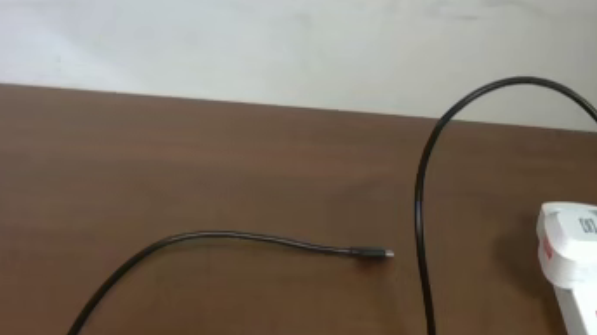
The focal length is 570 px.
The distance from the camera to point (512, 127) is 59.3cm.
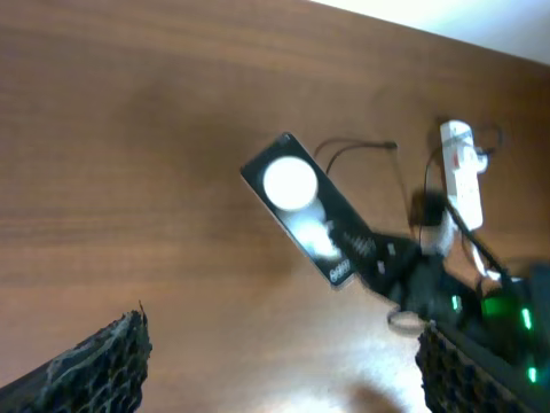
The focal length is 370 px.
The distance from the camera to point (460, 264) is 68.0cm.
